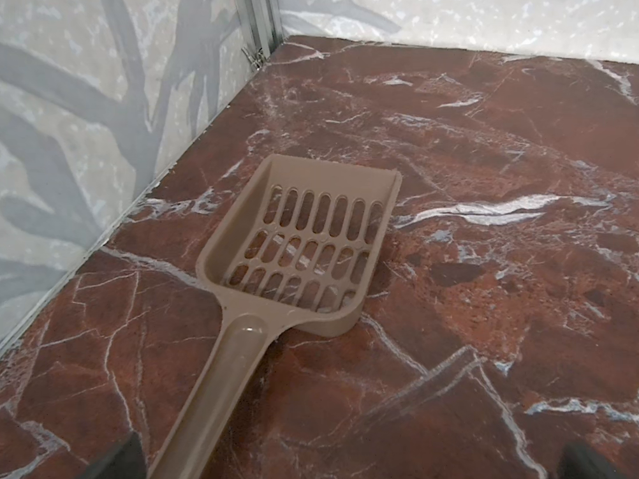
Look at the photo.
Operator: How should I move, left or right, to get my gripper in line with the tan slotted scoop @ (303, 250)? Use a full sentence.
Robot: In the photo, the tan slotted scoop @ (303, 250) is found to the left of the gripper.
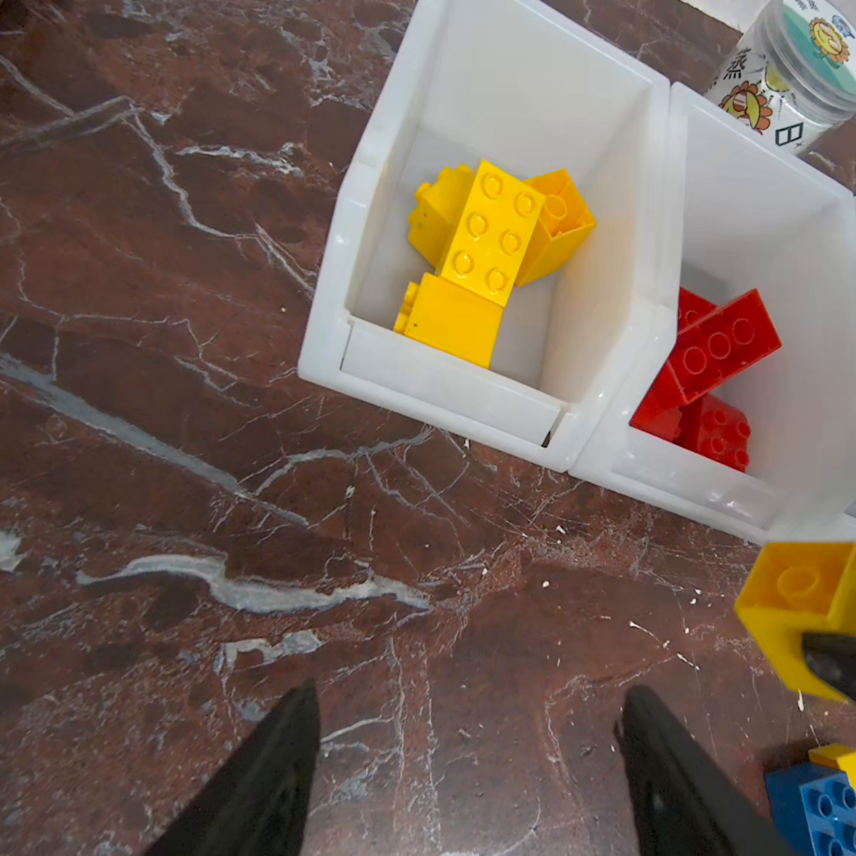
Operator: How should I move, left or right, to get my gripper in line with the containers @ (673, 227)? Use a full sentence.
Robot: In the photo, the containers @ (673, 227) are found to the right of the gripper.
